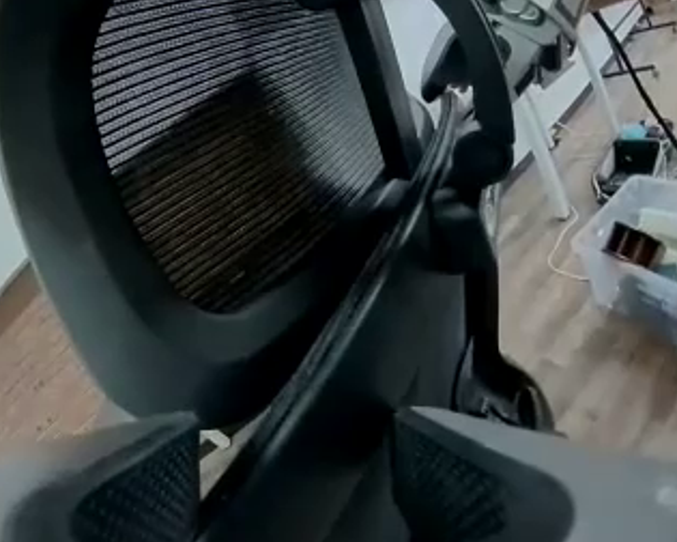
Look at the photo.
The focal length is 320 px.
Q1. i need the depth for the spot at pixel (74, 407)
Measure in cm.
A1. ~132.5 cm

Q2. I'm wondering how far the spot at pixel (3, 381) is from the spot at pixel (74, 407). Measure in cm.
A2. ~41.6 cm

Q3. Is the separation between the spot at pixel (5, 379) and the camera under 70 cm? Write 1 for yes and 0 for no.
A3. 0

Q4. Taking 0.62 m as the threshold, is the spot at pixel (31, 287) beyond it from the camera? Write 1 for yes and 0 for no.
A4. 1

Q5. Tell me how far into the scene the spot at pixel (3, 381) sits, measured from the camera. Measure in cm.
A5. ~112.6 cm

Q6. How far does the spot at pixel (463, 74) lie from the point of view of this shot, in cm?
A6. ~31.5 cm

